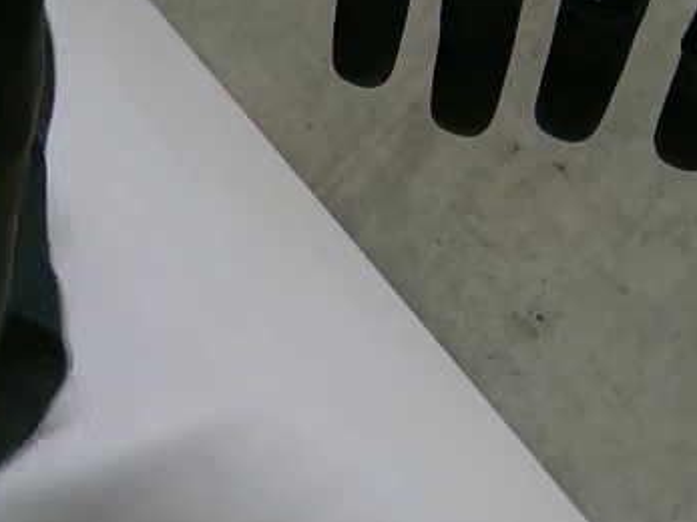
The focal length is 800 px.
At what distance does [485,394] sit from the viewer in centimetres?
65.5

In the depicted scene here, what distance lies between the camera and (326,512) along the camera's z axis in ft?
1.206

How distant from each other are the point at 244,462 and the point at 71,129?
9.74 inches

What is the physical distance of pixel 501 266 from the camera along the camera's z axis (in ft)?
2.135

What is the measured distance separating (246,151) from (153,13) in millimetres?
201

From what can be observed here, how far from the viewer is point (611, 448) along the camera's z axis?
607 mm

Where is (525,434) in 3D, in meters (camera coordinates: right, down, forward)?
(0.145, 0.143, 0.638)

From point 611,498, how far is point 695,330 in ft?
0.483

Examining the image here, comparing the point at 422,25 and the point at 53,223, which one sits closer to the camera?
the point at 53,223

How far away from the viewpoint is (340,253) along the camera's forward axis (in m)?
0.656

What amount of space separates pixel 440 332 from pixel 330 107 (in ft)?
0.731

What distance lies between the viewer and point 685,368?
58.2 cm

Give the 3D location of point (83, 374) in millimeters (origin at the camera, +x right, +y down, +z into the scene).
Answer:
(-111, 48, 330)

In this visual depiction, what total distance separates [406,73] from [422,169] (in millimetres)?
82

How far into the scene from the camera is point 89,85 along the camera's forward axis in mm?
554

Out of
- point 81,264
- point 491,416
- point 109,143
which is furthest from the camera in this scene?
point 491,416

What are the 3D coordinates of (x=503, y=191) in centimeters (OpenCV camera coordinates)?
(12.5, -5.5, 65.0)

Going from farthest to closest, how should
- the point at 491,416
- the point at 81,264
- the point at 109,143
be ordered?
the point at 491,416 > the point at 109,143 > the point at 81,264

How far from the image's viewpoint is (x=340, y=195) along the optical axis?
71.7 centimetres

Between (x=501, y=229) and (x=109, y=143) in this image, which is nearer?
(x=109, y=143)

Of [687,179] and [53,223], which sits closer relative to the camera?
[53,223]

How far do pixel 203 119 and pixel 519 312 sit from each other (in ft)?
0.989

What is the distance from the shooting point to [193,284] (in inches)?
17.65
